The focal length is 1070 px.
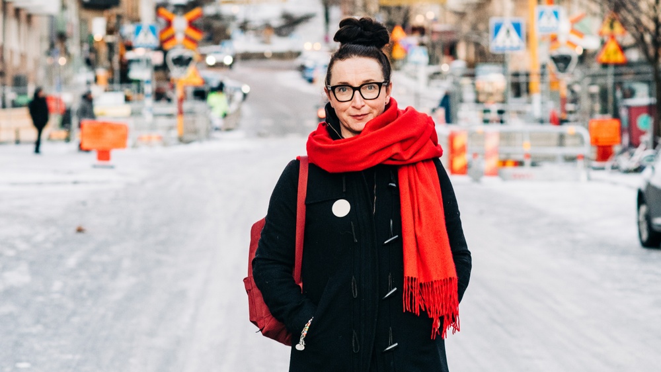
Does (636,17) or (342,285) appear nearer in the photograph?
(342,285)

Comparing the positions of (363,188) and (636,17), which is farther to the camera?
(636,17)

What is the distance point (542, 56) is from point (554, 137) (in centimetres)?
1203

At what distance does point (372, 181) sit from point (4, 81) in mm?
40166

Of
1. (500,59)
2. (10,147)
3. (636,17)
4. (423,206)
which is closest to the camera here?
(423,206)

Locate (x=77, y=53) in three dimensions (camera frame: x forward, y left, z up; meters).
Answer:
(57.59, 13.66, 7.12)

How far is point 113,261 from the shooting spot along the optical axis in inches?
406

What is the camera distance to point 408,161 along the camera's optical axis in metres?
3.03

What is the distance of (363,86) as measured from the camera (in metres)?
3.10

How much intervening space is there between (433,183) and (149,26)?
25980mm

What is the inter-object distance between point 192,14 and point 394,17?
5394 cm

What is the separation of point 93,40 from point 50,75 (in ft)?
54.5

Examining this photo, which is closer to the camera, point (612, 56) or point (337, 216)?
point (337, 216)

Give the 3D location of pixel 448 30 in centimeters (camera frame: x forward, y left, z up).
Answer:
(7475, -827, 1087)

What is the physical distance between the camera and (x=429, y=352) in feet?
10.1

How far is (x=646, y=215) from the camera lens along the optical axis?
446 inches

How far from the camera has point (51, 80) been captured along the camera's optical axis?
152 feet

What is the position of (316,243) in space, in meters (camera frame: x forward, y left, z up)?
(3.09, 0.04, -0.17)

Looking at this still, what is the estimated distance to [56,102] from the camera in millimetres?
35844

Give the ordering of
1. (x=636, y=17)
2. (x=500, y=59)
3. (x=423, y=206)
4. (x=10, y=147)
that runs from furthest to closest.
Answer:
(x=500, y=59) → (x=10, y=147) → (x=636, y=17) → (x=423, y=206)

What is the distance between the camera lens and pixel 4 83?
134ft

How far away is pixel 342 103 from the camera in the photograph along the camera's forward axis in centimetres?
311

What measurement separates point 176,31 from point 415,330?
25.7 m
